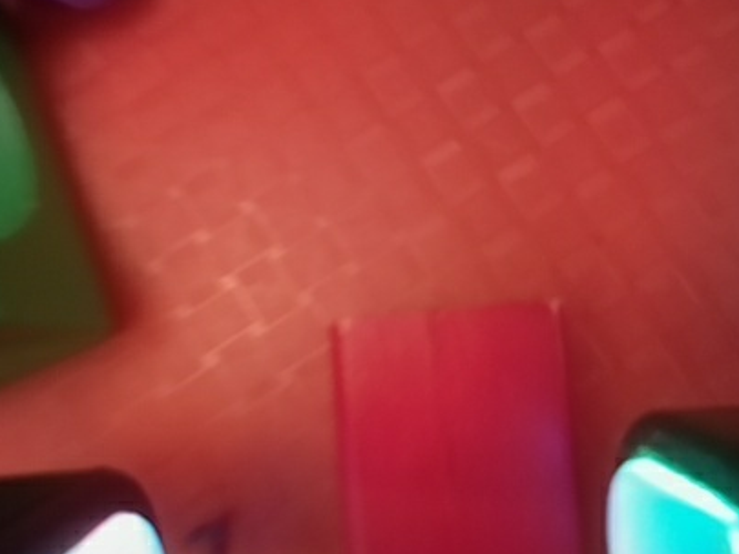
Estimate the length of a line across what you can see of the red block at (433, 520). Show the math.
True size ~ 2.8 cm
Edges: (347, 528), (576, 509)
Size in pixels = sqrt((576 - 347)**2 + (528 - 509)**2) = 230 px
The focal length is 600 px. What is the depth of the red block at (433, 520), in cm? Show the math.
Depth = focal length * true size / size in pixels = 600 * 2.8 / 230 = 7.3 cm
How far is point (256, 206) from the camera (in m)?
0.092
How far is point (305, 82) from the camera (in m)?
0.093
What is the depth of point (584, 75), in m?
0.091
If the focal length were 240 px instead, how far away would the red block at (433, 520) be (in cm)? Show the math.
Depth = focal length * true size / size in pixels = 240 * 2.8 / 230 = 2.9 cm
